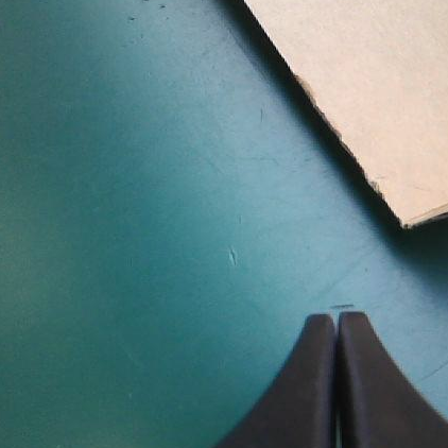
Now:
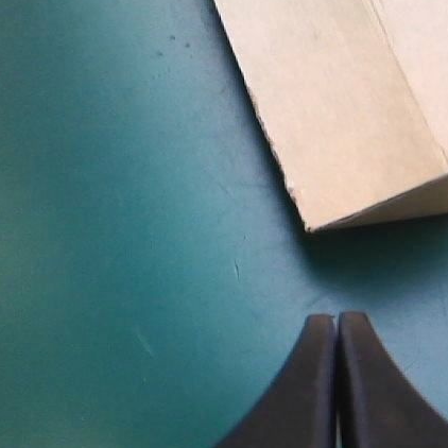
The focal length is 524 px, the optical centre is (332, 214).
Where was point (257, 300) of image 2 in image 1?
[257, 292]
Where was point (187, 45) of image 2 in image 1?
[162, 6]
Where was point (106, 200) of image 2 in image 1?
[77, 187]
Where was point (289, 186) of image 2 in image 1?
moved
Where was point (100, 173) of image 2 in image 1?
[68, 157]
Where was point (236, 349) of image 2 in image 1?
[234, 351]
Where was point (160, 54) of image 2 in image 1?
[132, 19]
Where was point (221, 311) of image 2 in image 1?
[215, 307]
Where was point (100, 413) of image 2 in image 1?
[78, 436]
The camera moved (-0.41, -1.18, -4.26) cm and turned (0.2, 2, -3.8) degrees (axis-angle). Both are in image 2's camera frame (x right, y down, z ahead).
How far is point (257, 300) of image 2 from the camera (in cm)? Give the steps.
Same point in image 1: (257, 292)
Lens distortion: small
Without the rotation = (257, 292) rotated by (-0.2, -2, 3.8) degrees = (233, 289)
Parallax in x = 233 - 257 = -24 px
Pixels from centre = 233 - 332 = -99 px
Depth = (focal length * move right - pixels from centre * move ahead) / parallax = (524 * (-0.41) - (-99) * (-4.26)) / (-24) = (-214.84 - 421.74) / (-24) = -636.58 / (-24) = 26.5 cm
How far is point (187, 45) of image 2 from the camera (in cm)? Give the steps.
Same point in image 1: (162, 6)
Lens distortion: small
Without the rotation = (162, 6) rotated by (-0.2, -2, 3.8) degrees = (156, -6)
Parallax in y = -6 - 45 = -51 px
Pixels from centre = -6 - 214 = -220 px
Depth = (focal length * move down - pixels from centre * move ahead) / parallax = (524 * (-1.18) - (-220) * (-4.26)) / (-51) = (-618.32 - 937.2) / (-51) = -1555.52 / (-51) = 30.5 cm
